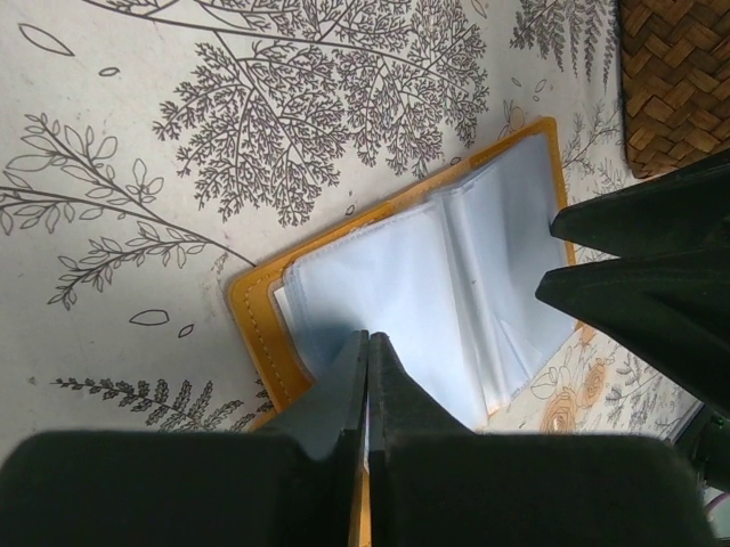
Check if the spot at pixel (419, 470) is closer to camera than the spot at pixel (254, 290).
Yes.

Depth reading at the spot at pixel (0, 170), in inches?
3.6 in.

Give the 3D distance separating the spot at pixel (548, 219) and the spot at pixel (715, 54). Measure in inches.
4.1 in.

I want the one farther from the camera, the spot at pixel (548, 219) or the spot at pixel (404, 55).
The spot at pixel (548, 219).

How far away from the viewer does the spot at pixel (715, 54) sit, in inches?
8.2 in.

